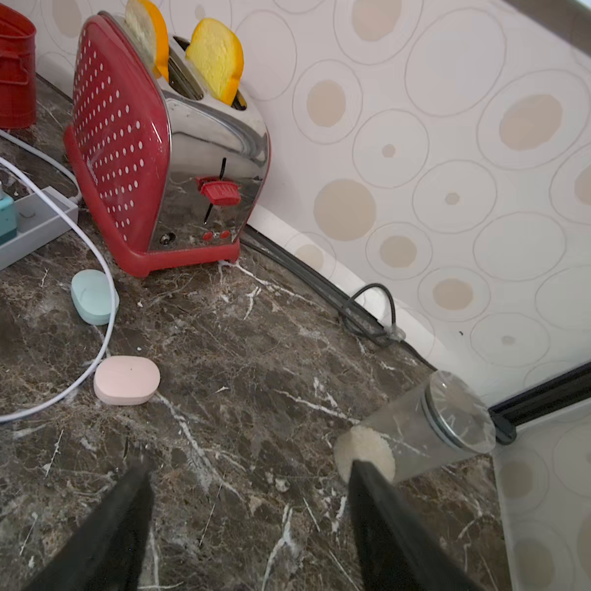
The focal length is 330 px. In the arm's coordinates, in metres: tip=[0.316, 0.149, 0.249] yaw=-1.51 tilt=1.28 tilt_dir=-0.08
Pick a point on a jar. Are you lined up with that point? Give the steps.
Jar: pixel (423, 430)
Spot straight below the gripper: (121, 585)
Gap right in the picture ≈ 0.213 m
Gap up in the picture ≈ 0.097 m
Picture right, in the arm's axes = (cos(yaw), sin(yaw)) = (cos(-1.51), sin(-1.51)) = (0.061, -0.998)
Picture up, in the arm's axes = (-sin(yaw), cos(yaw)) = (0.998, 0.061)
Move = gap right × picture right + gap up × picture up = 0.213 × (0.061, -0.998) + 0.097 × (0.998, 0.061) = (0.110, -0.207) m
New position = tip + move = (0.316, 0.149) + (0.110, -0.207) = (0.426, -0.058) m
Length of the move = √(0.110² + (-0.207)²) = 0.234 m
Lined up (within 0.02 m)? 0.234 ≥ 0.02, so no
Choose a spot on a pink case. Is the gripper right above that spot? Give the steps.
Pink case: pixel (128, 378)
Spot straight below the gripper: (121, 585)
Gap right in the picture ≈ -0.037 m (measured in the arm's xy plane; from this camera angle, the point appears right of the landing spot)
Gap up in the picture ≈ 0.136 m
Picture right, in the arm's axes = (cos(yaw), sin(yaw)) = (cos(-1.51), sin(-1.51)) = (0.061, -0.998)
Picture up, in the arm's axes = (-sin(yaw), cos(yaw)) = (0.998, 0.061)
Move = gap right × picture right + gap up × picture up = -0.037 × (0.061, -0.998) + 0.136 × (0.998, 0.061) = (0.133, 0.045) m
New position = tip + move = (0.316, 0.149) + (0.133, 0.045) = (0.449, 0.194) m
Length of the move = √(0.133² + 0.045²) = 0.140 m
Lined up (within 0.02 m)? 0.140 ≥ 0.02, so no
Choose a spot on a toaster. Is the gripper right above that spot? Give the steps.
Toaster: pixel (126, 154)
Spot straight below the gripper: (121, 585)
Gap right in the picture ≈ -0.102 m
Gap up in the picture ≈ 0.305 m
Picture right, in the arm's axes = (cos(yaw), sin(yaw)) = (cos(-1.51), sin(-1.51)) = (0.061, -0.998)
Picture up, in the arm's axes = (-sin(yaw), cos(yaw)) = (0.998, 0.061)
Move = gap right × picture right + gap up × picture up = -0.102 × (0.061, -0.998) + 0.305 × (0.998, 0.061) = (0.298, 0.120) m
New position = tip + move = (0.316, 0.149) + (0.298, 0.120) = (0.614, 0.269) m
Length of the move = √(0.298² + 0.120²) = 0.321 m
Lined up (within 0.02 m)? 0.321 ≥ 0.02, so no
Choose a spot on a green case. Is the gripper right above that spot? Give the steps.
Green case: pixel (94, 298)
Spot straight below the gripper: (121, 585)
Gap right in the picture ≈ -0.091 m
Gap up in the picture ≈ 0.211 m
Picture right, in the arm's axes = (cos(yaw), sin(yaw)) = (cos(-1.51), sin(-1.51)) = (0.061, -0.998)
Picture up, in the arm's axes = (-sin(yaw), cos(yaw)) = (0.998, 0.061)
Move = gap right × picture right + gap up × picture up = -0.091 × (0.061, -0.998) + 0.211 × (0.998, 0.061) = (0.205, 0.104) m
New position = tip + move = (0.316, 0.149) + (0.205, 0.104) = (0.521, 0.253) m
Length of the move = √(0.205² + 0.104²) = 0.230 m
Lined up (within 0.02 m)? 0.230 ≥ 0.02, so no
